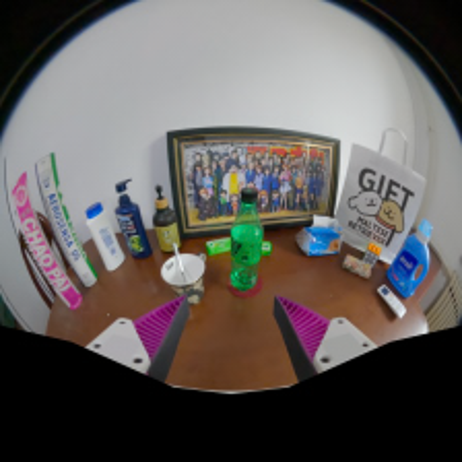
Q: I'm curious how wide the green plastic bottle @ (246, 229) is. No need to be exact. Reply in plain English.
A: That'd be about 2 inches.
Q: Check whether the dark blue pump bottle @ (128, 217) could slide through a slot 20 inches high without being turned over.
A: yes
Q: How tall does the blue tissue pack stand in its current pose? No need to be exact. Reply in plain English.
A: It's 3 inches tall.
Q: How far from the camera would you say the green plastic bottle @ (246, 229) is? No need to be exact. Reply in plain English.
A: Roughly 13 inches.
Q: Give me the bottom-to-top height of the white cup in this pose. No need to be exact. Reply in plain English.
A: Its top is 4 inches up.
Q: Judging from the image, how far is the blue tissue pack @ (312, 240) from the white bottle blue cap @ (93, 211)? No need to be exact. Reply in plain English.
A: Just about 25 inches.
